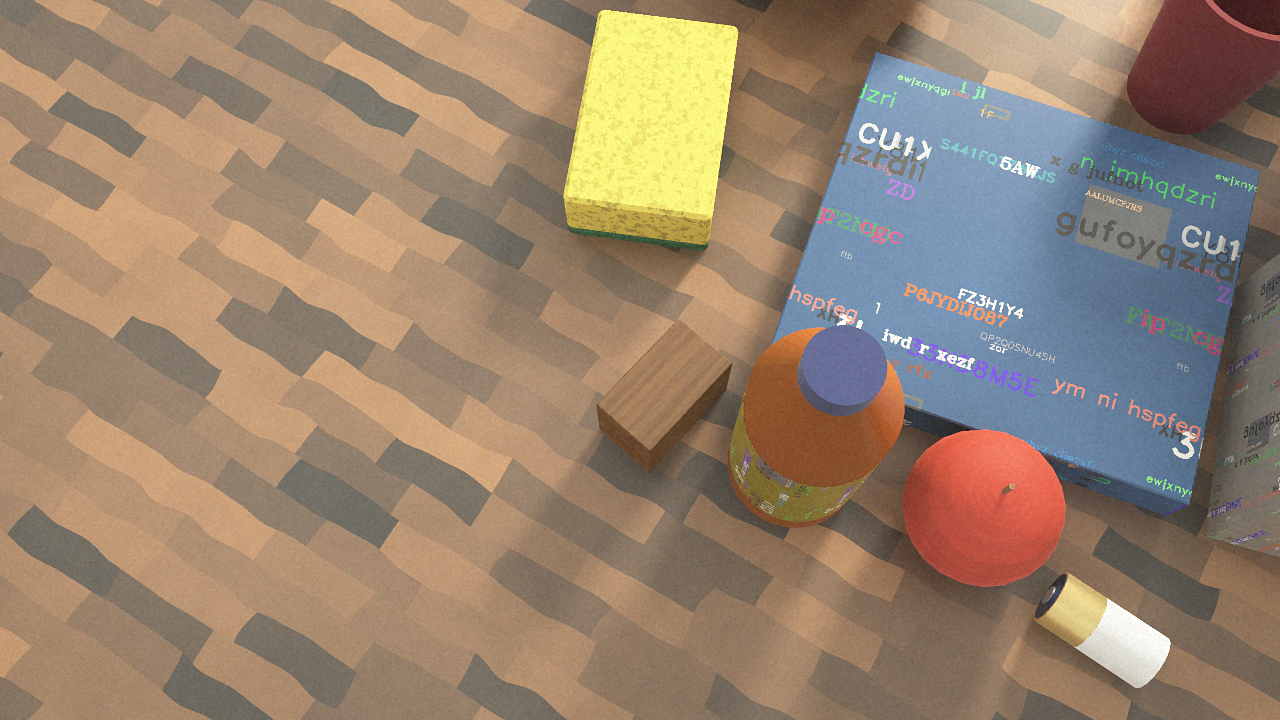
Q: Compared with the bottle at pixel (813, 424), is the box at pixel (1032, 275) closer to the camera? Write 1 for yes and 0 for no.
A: 0
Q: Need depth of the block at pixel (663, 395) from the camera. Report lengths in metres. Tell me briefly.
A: About 0.490 meters from the camera.
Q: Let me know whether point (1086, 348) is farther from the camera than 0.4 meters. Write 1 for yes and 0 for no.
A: 1
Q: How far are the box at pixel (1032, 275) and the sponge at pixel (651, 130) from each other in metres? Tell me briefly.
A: Around 0.196 meters, point to point.
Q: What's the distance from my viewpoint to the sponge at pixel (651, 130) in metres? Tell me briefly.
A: It's about 0.539 meters away.
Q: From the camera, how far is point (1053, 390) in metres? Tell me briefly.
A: Point (1053, 390) sits about 0.507 meters away.
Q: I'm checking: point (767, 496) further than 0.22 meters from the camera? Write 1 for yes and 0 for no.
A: 1
